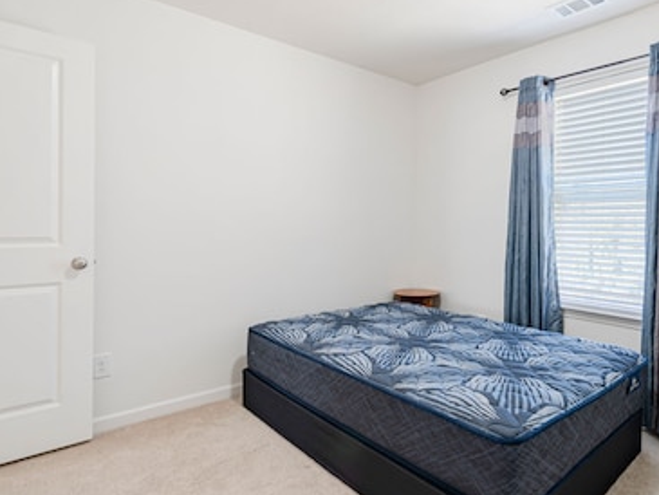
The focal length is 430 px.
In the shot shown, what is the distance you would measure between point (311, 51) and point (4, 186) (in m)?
2.09

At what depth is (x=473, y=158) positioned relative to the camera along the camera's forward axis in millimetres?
3358

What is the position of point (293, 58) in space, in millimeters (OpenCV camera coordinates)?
(-239, -1378, 3118)

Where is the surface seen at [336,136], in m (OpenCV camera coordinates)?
(0.08, -0.89, 3.39)

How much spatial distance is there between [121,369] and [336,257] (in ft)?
5.28

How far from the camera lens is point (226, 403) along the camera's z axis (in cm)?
286

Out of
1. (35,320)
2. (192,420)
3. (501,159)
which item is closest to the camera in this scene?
(35,320)

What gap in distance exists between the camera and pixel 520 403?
1.51 metres

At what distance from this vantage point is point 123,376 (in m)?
2.58

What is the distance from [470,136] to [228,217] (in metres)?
2.00

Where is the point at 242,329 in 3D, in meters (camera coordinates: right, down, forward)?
(-0.55, 0.54, 3.00)

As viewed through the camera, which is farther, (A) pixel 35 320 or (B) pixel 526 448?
(A) pixel 35 320

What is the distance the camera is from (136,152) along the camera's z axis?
2.57 m

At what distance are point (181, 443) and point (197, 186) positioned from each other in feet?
4.76

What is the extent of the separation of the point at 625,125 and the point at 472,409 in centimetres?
210

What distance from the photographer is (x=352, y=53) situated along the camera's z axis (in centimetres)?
320

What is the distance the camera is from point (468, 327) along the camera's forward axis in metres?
2.59

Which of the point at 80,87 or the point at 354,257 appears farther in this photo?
the point at 354,257

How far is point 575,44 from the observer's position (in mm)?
2637

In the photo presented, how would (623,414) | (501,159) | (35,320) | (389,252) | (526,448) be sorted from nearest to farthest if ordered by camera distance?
1. (526,448)
2. (623,414)
3. (35,320)
4. (501,159)
5. (389,252)

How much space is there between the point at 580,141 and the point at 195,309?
2.72 meters

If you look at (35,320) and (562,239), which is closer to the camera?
(35,320)

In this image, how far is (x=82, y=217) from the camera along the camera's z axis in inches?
91.4
